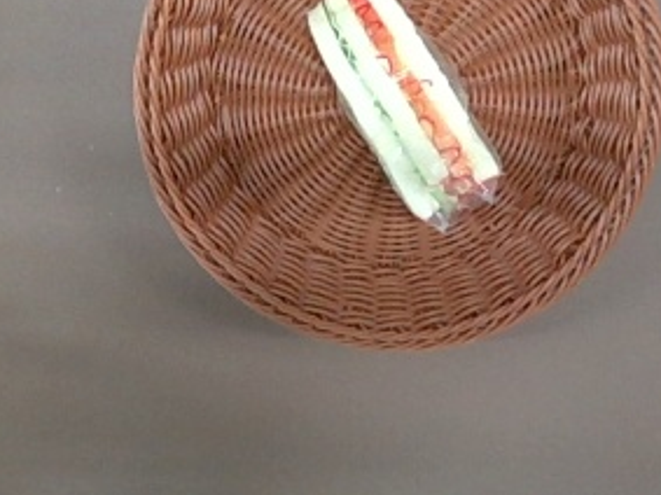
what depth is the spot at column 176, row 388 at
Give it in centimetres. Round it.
Its depth is about 61 centimetres.

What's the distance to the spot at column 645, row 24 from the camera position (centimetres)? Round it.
Looks like 47 centimetres.

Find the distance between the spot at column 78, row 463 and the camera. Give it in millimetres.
635 millimetres or so.

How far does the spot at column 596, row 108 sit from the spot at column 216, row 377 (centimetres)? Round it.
About 30 centimetres, straight-line.

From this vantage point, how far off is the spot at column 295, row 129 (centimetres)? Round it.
Looks like 54 centimetres.

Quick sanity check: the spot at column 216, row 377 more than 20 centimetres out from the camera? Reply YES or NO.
YES

